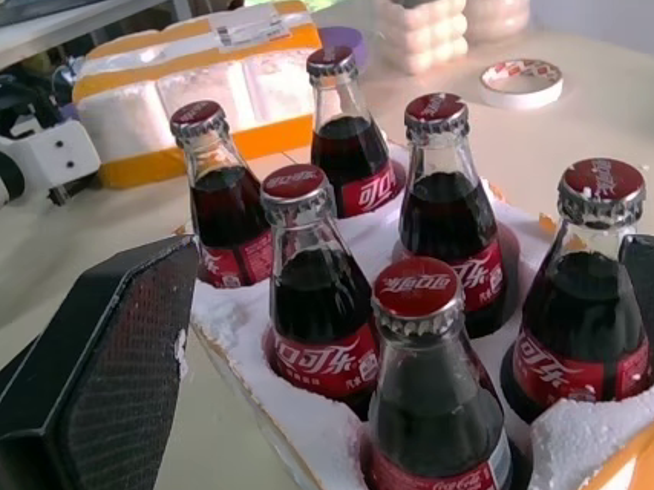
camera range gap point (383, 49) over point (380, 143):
33.8 cm
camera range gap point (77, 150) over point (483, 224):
21.9 cm
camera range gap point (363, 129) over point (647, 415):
13.4 cm
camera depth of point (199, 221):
32.7 cm
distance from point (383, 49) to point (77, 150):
37.5 cm
